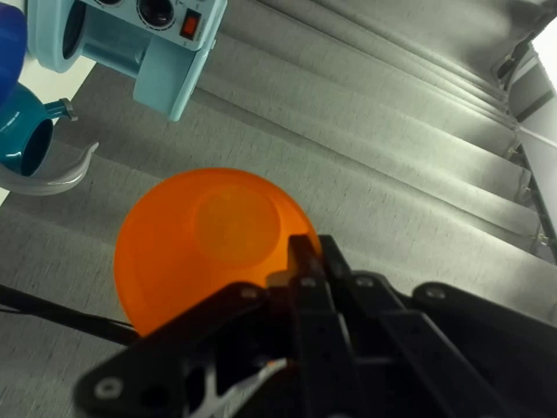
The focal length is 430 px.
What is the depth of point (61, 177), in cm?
45.9
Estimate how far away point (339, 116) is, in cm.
163.9
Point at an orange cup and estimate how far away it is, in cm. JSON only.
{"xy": [210, 225], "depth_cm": 17.9}
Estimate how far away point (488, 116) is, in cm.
187.5
